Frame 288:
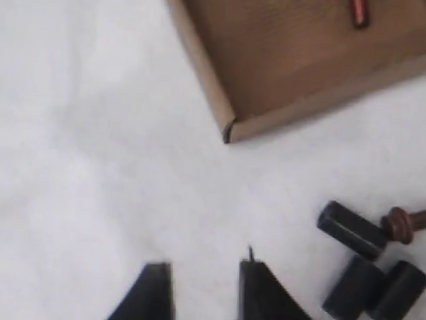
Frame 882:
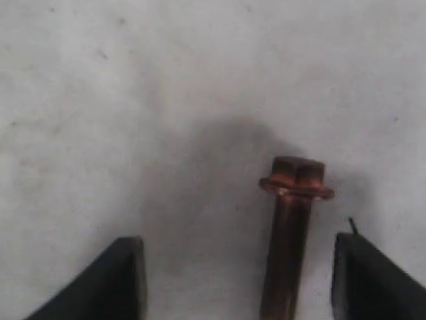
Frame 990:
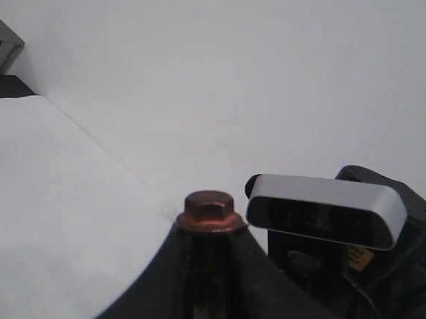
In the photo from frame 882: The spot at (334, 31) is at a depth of 0.138 metres.
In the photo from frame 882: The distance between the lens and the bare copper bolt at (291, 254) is 0.127 metres.
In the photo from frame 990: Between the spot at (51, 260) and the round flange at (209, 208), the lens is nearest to the round flange at (209, 208).
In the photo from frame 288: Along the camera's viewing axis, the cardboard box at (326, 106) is 0.305 metres out.
